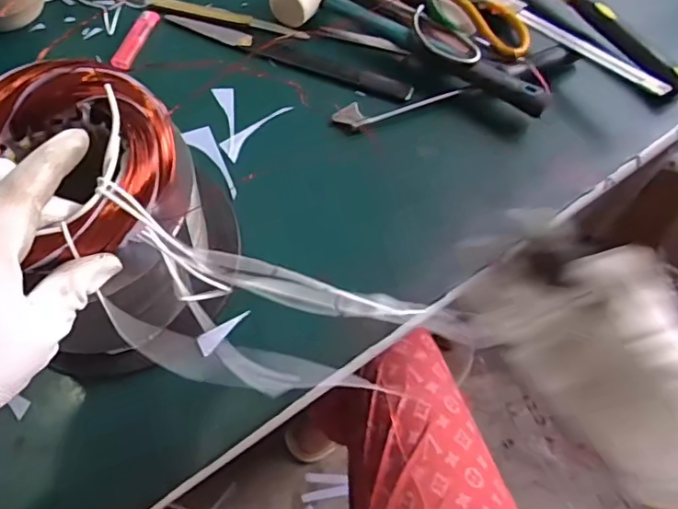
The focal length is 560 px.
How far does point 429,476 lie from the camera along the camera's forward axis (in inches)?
23.72

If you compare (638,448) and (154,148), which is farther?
(638,448)

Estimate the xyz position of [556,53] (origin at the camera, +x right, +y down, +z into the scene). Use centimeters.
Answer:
(21.1, -20.1, 57.8)

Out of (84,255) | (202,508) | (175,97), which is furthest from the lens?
(202,508)

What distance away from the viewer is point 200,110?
521 mm

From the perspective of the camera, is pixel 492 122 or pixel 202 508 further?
pixel 202 508

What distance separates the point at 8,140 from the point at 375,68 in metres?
0.359

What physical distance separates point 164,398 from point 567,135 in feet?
1.434

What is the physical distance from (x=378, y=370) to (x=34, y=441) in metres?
0.386

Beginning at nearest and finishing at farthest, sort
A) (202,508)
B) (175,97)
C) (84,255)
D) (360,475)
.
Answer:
(84,255) < (175,97) < (360,475) < (202,508)

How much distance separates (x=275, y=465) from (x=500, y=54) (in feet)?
2.771

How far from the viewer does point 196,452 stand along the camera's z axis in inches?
15.41

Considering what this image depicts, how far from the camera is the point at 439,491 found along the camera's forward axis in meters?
0.593

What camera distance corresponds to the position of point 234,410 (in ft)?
1.287

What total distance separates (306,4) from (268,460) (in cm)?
85.6

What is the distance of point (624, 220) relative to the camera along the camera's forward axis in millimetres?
1069

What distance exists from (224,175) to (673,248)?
0.833 metres

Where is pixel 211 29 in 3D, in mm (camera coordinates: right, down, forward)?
(-137, -240, 563)

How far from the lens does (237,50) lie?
0.559m

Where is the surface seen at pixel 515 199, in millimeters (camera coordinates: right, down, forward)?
(154, -52, 532)

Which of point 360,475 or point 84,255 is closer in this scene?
point 84,255

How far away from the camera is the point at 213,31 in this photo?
1.845ft

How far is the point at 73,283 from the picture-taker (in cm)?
26.0
